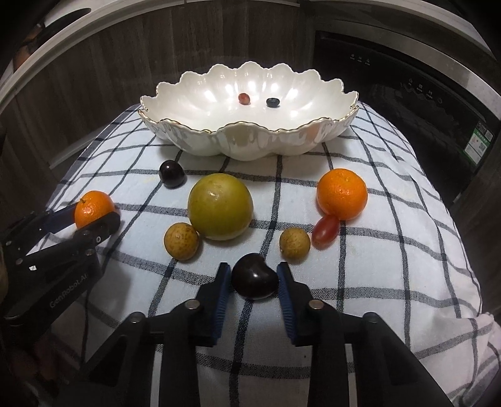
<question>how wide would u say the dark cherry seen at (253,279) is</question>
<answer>2.5 cm.</answer>
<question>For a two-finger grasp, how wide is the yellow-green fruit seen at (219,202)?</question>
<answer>4.5 cm.</answer>
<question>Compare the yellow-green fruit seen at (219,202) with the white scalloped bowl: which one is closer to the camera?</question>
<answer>The yellow-green fruit.</answer>
